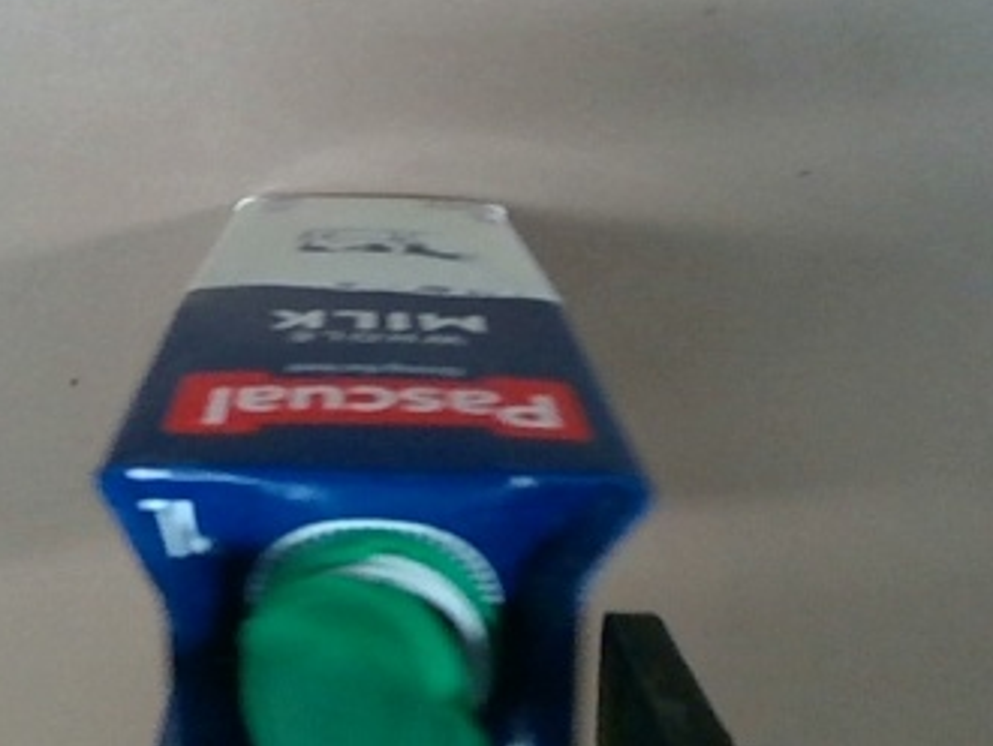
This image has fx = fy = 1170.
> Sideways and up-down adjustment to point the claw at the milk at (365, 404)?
Right 0.015 meters / up 0.039 meters.
